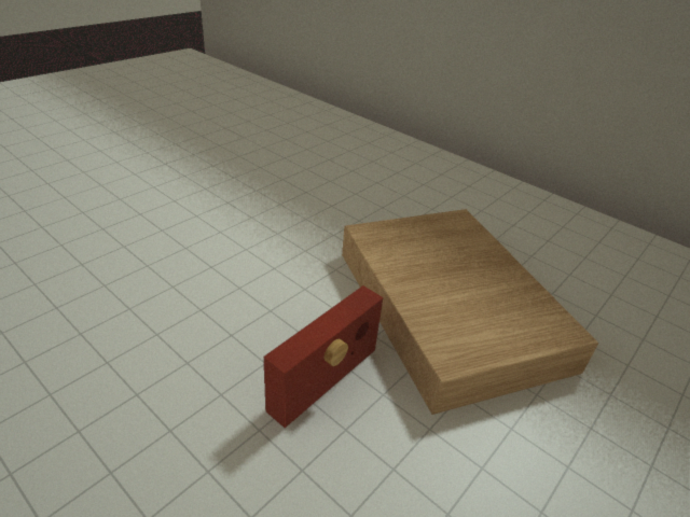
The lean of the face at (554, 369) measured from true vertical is 0 deg.
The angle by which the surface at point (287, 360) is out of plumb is 90 deg.
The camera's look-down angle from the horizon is 37 deg.
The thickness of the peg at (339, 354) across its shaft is 1.9 cm.
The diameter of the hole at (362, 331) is 1.7 cm.
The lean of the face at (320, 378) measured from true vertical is 0 deg.
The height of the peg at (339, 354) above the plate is 0.7 cm.
